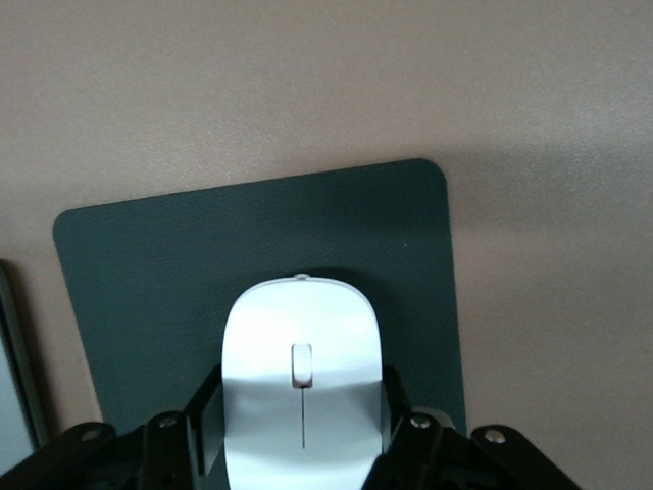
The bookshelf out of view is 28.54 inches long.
Operator: how far apart the white mouse at <301, 346> and the surface at <86, 27>
Tell me briefly.
Robot: Roughly 0.144 m in a straight line.
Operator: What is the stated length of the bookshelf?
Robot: 28.54 inches
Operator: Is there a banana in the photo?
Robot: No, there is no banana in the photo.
Operator: What is the distance between the camera and the white mouse at <301, 346>? Answer in a sentence.
Robot: It's 0.141 m away.
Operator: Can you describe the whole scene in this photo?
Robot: A white computer mouse with a scroll wheel sits on a dark green mat with rounded corners, on a plain beige surface. Black gripper fingers with visible screws reach in from the bottom on either side of the mouse. Part of a grey object with a dark edge shows at the left.
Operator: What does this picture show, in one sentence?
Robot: It shows a black gripper positioned around a white computer mouse on a dark green mat.
